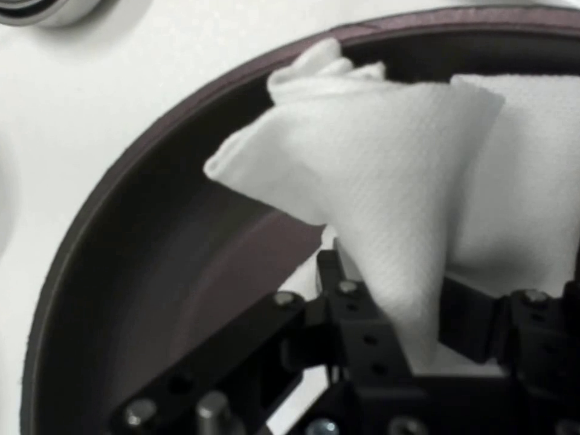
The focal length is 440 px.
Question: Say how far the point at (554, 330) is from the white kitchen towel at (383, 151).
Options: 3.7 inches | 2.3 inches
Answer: 2.3 inches

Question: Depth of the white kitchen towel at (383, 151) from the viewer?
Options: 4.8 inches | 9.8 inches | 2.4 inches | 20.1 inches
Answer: 4.8 inches

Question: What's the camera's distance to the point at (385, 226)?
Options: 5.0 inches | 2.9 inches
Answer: 5.0 inches

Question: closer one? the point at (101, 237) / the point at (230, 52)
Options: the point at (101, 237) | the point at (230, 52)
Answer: the point at (101, 237)

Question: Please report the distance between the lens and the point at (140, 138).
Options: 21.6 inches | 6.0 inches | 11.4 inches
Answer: 6.0 inches

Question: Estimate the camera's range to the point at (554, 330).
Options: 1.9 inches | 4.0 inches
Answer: 4.0 inches

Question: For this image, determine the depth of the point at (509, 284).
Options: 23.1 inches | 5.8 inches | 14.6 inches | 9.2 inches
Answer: 5.8 inches

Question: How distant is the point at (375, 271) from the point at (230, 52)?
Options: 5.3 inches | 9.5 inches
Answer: 5.3 inches

